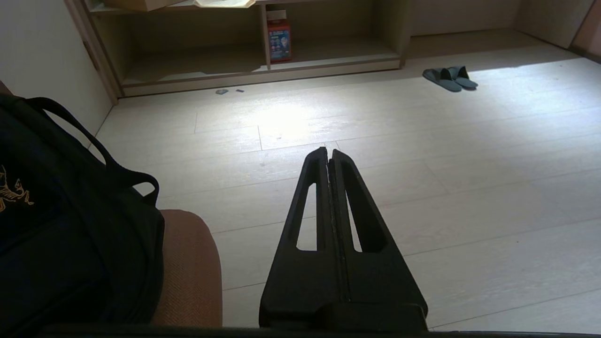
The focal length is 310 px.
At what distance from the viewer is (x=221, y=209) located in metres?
1.005

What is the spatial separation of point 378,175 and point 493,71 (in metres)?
1.265

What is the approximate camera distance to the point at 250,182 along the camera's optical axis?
3.616 feet

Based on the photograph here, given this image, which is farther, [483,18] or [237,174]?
[483,18]

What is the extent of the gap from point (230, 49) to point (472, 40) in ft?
5.672

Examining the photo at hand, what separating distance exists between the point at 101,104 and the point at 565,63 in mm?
2633

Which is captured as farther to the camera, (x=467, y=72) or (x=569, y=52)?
(x=569, y=52)

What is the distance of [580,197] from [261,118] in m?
1.250

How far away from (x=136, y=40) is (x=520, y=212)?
216.8cm

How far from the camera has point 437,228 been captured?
0.928m

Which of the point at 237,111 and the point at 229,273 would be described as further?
the point at 237,111

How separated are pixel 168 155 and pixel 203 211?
37.9 cm

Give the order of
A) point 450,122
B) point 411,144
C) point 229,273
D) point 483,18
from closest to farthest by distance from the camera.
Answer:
point 229,273, point 411,144, point 450,122, point 483,18

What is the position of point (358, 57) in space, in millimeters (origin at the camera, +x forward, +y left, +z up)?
(1810, -335, 681)

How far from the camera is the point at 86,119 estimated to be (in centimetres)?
129.3

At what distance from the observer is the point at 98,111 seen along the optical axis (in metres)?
1.398

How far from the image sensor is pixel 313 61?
1774 millimetres

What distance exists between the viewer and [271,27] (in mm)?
1662

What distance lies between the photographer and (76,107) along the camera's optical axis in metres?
1.238

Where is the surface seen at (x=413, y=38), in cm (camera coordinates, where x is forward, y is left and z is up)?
(223.9, -82.7, 98.0)

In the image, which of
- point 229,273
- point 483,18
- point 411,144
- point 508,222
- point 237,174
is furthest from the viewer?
point 483,18

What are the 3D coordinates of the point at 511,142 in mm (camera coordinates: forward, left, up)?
(1262, -875, 123)

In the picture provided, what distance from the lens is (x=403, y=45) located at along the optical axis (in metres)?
1.774
